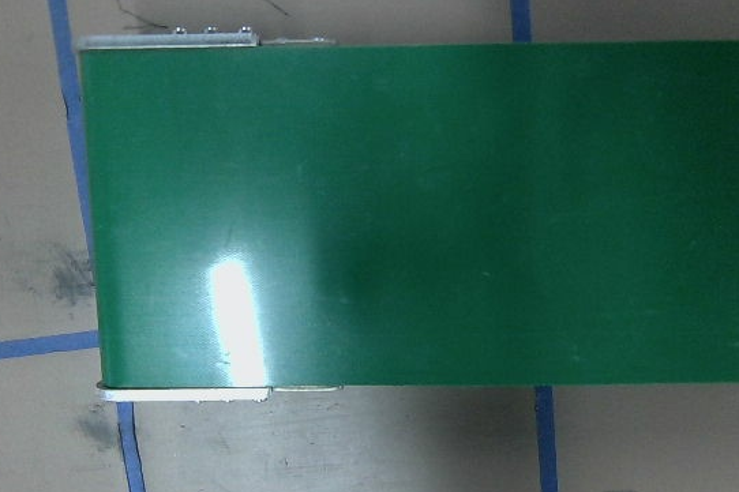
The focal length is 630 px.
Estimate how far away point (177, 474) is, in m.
0.370
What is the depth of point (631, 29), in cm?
33.2
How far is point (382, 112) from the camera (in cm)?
27.3
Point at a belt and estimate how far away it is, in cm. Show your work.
Pixel: (432, 216)
Endpoints: (432, 47), (432, 385)
Span in the image = 385 − 47 = 338 px
Physical span ≈ 14.9 cm
Depth = focal length × physical span / span in the image = 630 × 14.9 / 338 = 27.8 cm
